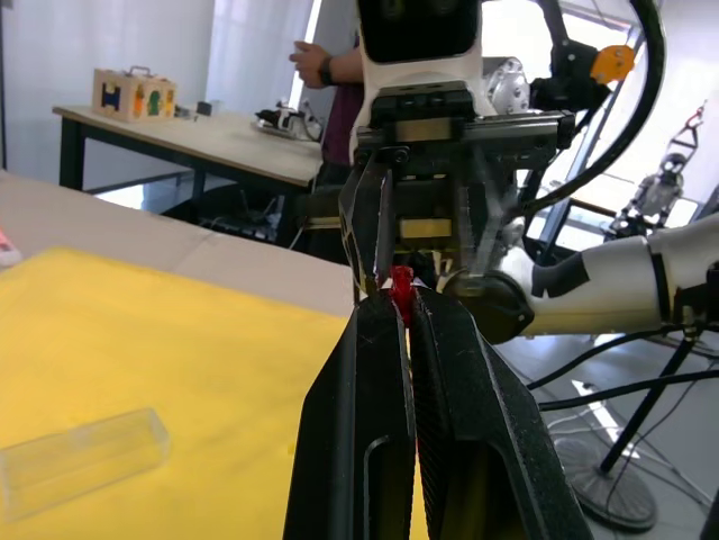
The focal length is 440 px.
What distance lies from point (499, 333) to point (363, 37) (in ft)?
0.799

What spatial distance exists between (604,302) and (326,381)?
308 mm

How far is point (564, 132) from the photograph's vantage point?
0.508 feet

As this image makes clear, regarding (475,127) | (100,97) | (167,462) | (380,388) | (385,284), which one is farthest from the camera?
(100,97)

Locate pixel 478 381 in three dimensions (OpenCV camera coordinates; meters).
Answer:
(0.019, 0.018, 0.065)

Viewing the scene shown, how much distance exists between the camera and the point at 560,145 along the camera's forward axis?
15.7 centimetres

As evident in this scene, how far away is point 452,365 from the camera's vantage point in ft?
0.222

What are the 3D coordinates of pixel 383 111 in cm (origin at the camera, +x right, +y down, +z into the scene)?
(1.2, -5.5, 16.3)

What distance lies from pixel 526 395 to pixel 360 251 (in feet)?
0.206

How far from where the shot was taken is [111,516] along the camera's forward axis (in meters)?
0.261

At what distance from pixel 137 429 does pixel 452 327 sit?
31.6cm

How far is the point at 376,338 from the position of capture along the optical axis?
0.075 metres

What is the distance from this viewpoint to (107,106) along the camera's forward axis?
1.164 m

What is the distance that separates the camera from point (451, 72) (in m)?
0.168

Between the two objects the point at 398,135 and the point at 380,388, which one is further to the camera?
the point at 398,135

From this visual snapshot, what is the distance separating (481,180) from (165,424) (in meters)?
0.295

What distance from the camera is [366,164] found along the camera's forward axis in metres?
0.167

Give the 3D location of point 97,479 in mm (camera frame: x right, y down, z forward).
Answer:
(-159, 138, 277)

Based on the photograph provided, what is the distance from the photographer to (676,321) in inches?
11.85

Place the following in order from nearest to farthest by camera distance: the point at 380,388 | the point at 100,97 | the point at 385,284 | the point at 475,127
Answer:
the point at 380,388 → the point at 385,284 → the point at 475,127 → the point at 100,97

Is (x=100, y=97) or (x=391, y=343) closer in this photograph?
(x=391, y=343)

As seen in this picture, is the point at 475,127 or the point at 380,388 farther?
the point at 475,127

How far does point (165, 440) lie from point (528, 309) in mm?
279
